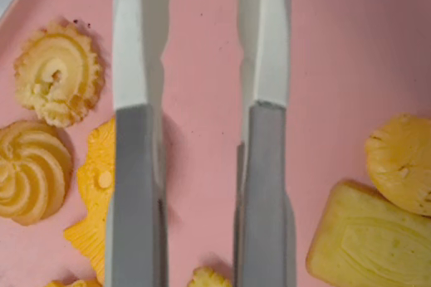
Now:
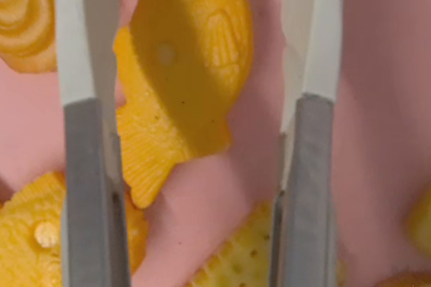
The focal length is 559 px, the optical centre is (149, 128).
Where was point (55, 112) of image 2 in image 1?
[52, 234]
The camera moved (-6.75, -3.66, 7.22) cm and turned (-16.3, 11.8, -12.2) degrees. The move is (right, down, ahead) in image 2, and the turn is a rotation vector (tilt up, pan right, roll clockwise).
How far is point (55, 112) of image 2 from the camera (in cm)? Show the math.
Match in image 1: (52, 234)
Lens distortion: small, but non-square pixels can throw off triangulation
Estimated depth ≈ 16.5 cm
